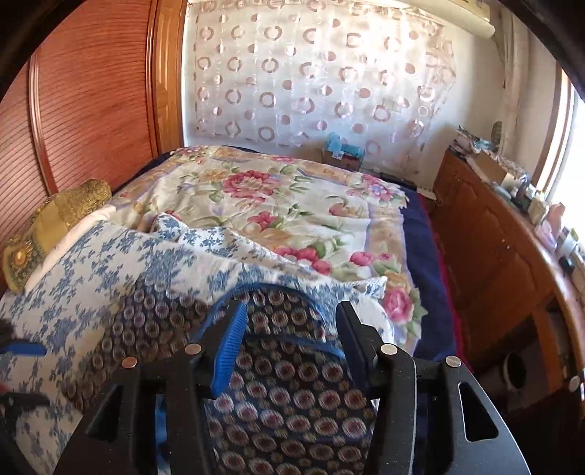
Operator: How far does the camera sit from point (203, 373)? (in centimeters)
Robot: Somewhere near 6.8 cm.
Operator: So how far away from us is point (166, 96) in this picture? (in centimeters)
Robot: Around 146.5 cm.
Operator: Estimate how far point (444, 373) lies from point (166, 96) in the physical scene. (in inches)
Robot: Approximately 90.3 in.
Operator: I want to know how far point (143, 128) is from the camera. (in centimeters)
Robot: Somewhere near 90.1 cm.
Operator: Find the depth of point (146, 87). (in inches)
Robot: Looks like 30.4 in.
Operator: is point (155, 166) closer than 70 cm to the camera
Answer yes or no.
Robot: No
